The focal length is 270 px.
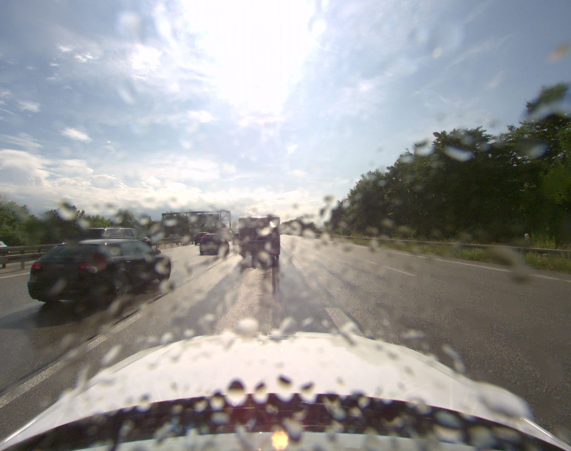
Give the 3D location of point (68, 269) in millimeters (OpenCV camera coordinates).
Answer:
(-4162, 822, 4930)

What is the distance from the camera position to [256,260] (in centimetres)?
1428

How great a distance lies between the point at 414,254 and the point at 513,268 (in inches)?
268

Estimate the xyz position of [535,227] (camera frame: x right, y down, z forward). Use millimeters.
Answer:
(12544, 114, 14409)

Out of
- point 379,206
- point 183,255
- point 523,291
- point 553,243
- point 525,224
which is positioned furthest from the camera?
point 379,206

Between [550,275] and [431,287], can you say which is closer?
[431,287]

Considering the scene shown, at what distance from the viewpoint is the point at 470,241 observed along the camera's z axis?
18475 mm

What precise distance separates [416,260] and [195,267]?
10.7 metres

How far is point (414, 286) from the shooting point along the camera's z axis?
7.40 meters

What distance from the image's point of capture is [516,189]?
61.6 feet

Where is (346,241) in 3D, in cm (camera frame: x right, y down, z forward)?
(797, 211, 3654)

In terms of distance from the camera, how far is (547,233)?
1344 cm

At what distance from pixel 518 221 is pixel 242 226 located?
47.8ft

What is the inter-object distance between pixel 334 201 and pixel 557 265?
54494 mm

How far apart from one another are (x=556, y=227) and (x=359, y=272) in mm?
11334

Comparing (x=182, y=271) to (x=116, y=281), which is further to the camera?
(x=182, y=271)

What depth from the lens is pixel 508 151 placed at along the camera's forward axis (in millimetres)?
19272

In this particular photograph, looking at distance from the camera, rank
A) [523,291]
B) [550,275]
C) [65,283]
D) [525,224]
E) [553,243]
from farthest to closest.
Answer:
[525,224] > [553,243] > [550,275] > [523,291] > [65,283]

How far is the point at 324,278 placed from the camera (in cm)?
880

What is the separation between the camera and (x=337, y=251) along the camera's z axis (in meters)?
20.9

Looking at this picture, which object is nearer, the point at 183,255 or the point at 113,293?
the point at 113,293

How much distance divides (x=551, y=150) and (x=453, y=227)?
6.88 m

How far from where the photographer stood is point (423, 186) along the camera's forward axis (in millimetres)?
22985
